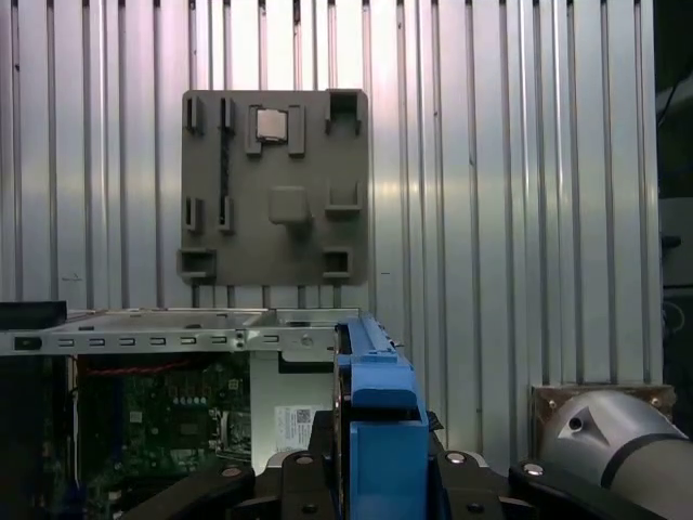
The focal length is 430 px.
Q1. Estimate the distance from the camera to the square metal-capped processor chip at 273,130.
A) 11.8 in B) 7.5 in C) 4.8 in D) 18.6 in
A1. D) 18.6 in

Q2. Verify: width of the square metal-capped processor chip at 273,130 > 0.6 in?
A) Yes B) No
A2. A) Yes

